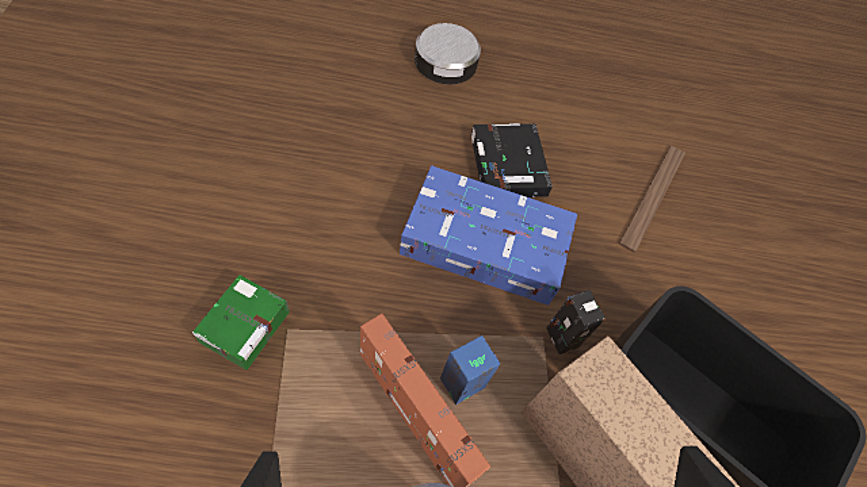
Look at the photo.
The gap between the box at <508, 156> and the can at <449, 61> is 8.4cm.
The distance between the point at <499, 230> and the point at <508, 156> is 12.1cm.
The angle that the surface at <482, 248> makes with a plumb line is 90°.
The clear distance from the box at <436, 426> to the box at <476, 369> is 2.6cm.
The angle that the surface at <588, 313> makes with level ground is 1°.
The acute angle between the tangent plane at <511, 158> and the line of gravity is 90°.
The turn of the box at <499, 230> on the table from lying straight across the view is 18°.
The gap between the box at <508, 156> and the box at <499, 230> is 0.9cm.
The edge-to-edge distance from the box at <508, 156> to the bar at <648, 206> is 9.8cm.
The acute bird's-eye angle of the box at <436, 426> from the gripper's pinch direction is 55°.
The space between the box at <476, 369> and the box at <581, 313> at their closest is 8.7cm.
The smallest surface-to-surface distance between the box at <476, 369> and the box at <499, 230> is 9.1cm.
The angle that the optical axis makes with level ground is 59°.
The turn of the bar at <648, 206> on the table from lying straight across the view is 58°.
